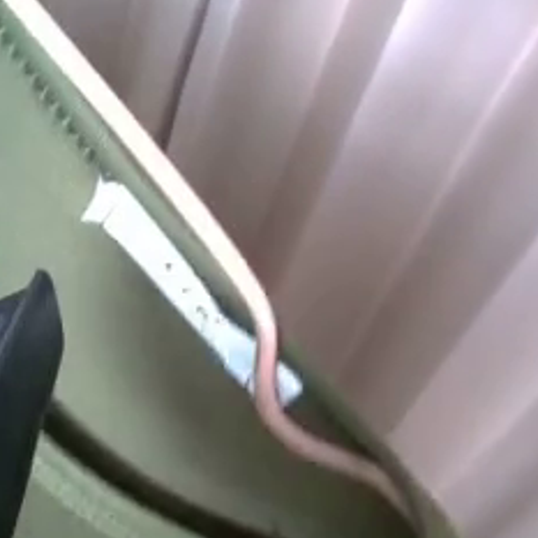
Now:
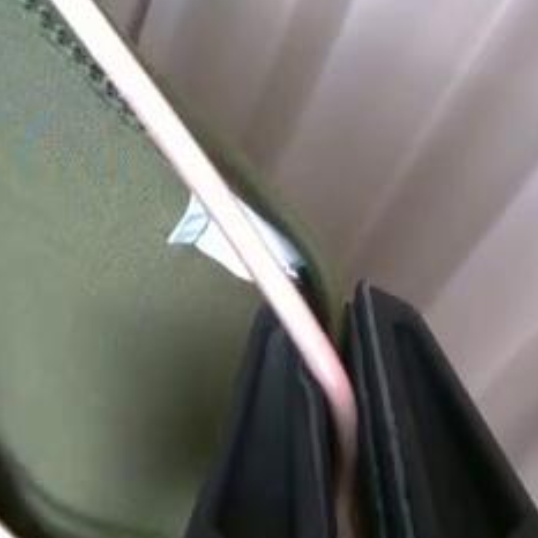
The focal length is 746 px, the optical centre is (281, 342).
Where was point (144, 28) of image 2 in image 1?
[184, 85]
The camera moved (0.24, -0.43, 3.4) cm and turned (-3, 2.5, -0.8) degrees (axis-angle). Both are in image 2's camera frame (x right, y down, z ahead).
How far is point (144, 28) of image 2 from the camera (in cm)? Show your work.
In image 1: (184, 85)
Lens distortion: small
Without the rotation = (184, 85) rotated by (3, -2.5, 0.8) degrees = (152, 37)
Parallax in y = 37 − 28 = 9 px, too small to triangulate
Depth by eye ≈ 71.5 cm
